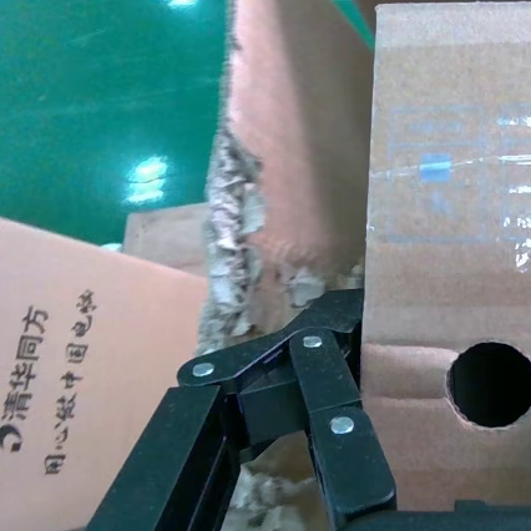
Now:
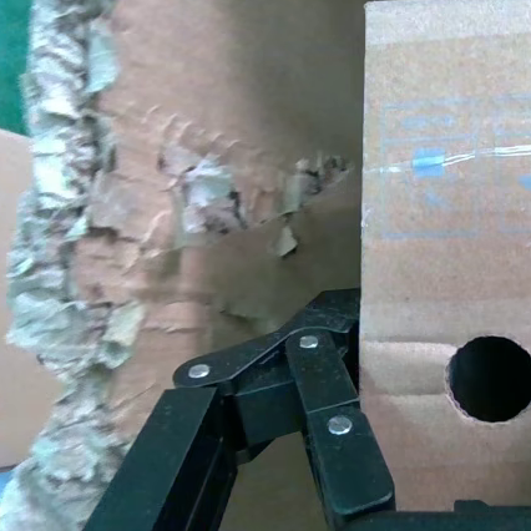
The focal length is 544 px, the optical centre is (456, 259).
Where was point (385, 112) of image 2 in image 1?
moved
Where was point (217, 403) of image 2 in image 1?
on the gripper
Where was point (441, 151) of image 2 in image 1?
moved
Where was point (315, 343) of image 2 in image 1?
on the gripper
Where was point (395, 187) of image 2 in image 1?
moved
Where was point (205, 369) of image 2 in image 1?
on the gripper
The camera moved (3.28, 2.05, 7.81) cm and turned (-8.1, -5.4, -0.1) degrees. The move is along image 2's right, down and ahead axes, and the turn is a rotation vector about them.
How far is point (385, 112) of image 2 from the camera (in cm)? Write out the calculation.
Match in image 1: it moved, so can't triangulate
Depth ≈ 12.6 cm
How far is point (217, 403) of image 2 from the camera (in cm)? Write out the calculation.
Match in image 1: it moves with the camera, so can't triangulate
Depth ≈ 10.6 cm
